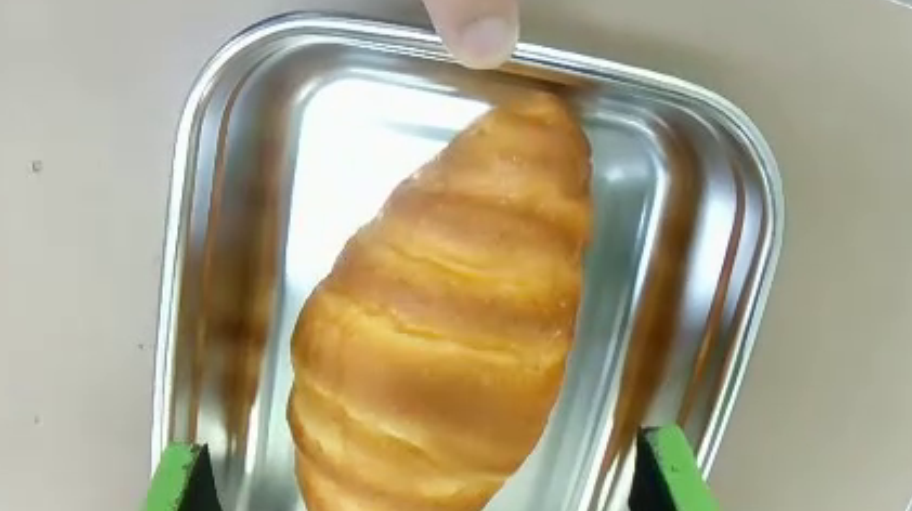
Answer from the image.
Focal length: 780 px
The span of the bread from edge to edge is 5.9 cm.
